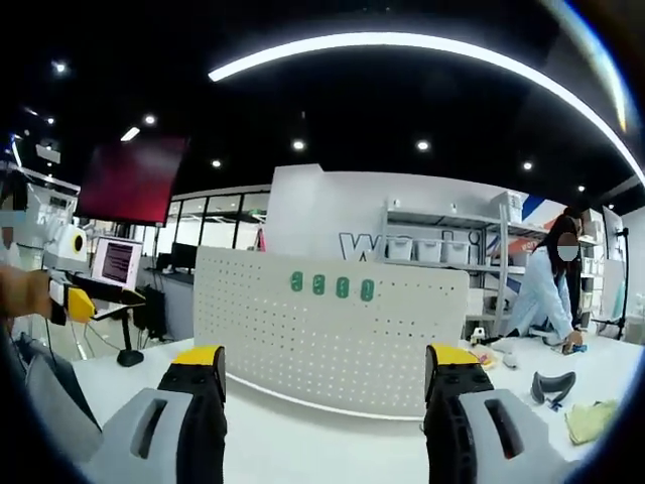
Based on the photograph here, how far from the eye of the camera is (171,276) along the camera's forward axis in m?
2.13

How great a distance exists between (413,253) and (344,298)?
2059 mm

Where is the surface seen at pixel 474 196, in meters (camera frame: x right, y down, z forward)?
(2.198, -0.786, 2.534)

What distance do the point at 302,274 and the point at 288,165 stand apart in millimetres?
2950

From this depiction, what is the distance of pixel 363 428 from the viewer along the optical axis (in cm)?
34.2

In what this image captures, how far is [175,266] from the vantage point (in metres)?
2.37

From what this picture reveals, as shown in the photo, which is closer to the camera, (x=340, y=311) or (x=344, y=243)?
(x=340, y=311)

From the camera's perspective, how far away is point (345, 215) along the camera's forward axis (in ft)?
9.66

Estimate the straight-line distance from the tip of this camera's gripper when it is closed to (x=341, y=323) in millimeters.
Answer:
322

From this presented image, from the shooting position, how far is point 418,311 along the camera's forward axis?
0.39 meters

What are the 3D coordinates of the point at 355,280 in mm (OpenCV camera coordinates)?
(61, 66, 434)

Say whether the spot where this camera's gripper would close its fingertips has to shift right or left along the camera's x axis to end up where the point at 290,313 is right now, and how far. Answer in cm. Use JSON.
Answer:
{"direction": "left", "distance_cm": 9.1}

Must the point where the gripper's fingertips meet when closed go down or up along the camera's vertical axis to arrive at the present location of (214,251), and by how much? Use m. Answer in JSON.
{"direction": "up", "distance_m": 0.048}

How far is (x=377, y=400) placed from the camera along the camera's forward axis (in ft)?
1.28

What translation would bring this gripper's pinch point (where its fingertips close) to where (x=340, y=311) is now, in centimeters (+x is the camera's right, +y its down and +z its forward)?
(1.9, 7.5, 30.8)

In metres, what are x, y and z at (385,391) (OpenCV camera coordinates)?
(0.134, 0.321, 0.388)

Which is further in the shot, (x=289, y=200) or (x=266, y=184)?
(x=266, y=184)

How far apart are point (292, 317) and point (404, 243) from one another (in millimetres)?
1990

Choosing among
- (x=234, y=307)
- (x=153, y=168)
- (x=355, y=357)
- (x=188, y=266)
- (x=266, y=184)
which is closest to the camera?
(x=355, y=357)

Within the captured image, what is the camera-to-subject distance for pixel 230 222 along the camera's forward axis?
4.04m

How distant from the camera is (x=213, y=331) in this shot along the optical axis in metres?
0.52

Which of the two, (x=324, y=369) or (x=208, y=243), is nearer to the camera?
(x=324, y=369)

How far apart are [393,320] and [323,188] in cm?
286.7

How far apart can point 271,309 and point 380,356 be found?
0.27 m

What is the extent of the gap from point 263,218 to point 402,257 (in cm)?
265.0

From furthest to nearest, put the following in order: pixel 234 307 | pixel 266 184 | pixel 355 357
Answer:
pixel 266 184
pixel 234 307
pixel 355 357

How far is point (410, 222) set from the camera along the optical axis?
2.59m
